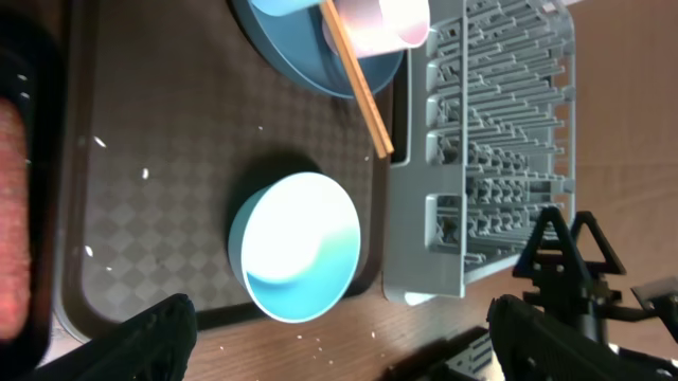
How much left-right adjustment before the fingers are lined up with the light blue bowl seen at [295, 229]? [centimetres] No need to be exact. Write numbers in words.
Four centimetres to the left.

So is the brown tray seen at [208, 127] closer to the fingertips, or the blue plate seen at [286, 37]?
The brown tray.

Let me know the depth of the light blue bowl seen at [295, 229]. [centimetres] No need to be exact. Write numbers in words.
Thirty-two centimetres.

